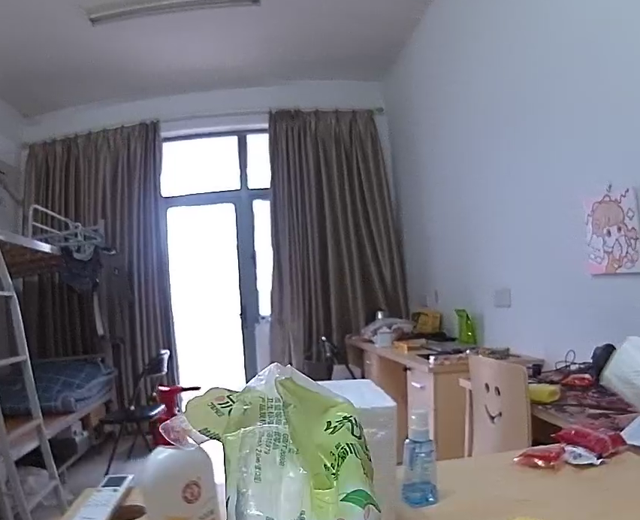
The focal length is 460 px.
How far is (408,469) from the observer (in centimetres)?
53.1

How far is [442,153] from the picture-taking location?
298.0cm

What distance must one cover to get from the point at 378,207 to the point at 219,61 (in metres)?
1.83

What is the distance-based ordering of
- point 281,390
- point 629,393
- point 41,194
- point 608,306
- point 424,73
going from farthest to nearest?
point 41,194 → point 424,73 → point 608,306 → point 629,393 → point 281,390

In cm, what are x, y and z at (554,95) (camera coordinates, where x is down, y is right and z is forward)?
(-76.3, 97.3, 171.2)

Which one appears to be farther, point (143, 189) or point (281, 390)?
point (143, 189)

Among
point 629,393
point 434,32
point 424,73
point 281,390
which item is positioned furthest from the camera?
point 424,73

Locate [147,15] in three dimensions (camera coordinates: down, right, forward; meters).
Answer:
(-1.749, -1.099, 2.694)

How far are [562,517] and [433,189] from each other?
2898 millimetres

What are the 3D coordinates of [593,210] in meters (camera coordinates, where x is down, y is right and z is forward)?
(-0.251, 1.015, 1.532)

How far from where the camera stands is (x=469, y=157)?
2591 millimetres

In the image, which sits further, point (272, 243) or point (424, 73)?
point (272, 243)

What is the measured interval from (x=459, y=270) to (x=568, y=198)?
118.2 cm

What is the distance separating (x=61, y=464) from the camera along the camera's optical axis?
236.7cm

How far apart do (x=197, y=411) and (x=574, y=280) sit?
1870mm

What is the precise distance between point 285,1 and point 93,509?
324.9 centimetres

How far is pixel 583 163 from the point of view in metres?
1.58

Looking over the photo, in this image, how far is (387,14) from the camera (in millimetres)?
3098

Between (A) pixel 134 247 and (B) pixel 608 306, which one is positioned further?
(A) pixel 134 247

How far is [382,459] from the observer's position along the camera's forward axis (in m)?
0.41

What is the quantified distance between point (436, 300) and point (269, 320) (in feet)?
4.61

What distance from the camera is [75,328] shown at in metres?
3.48

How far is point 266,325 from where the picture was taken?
3.87 meters
